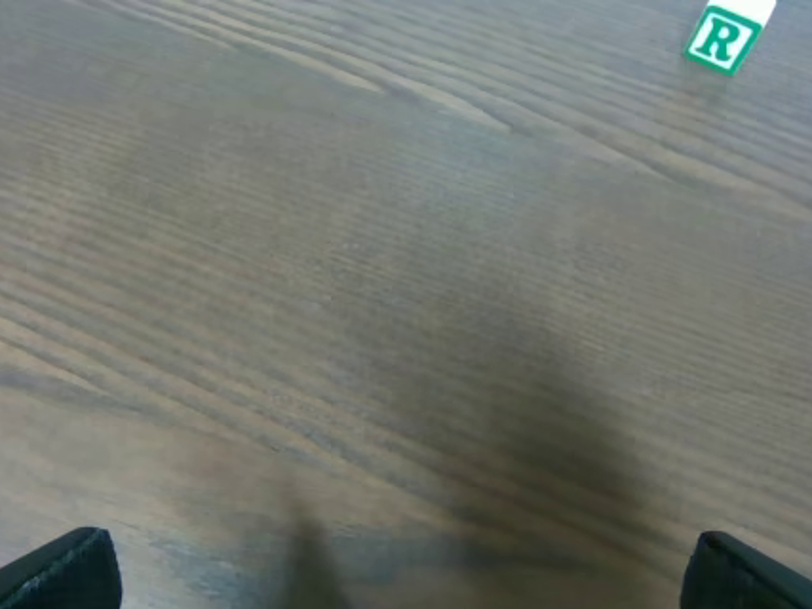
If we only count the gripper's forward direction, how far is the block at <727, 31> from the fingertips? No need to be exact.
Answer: 11 in
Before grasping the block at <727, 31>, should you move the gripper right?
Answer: yes
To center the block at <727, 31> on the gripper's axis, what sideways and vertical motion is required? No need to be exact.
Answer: 7 in to the right / 3 in up
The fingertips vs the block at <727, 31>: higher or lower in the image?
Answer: lower
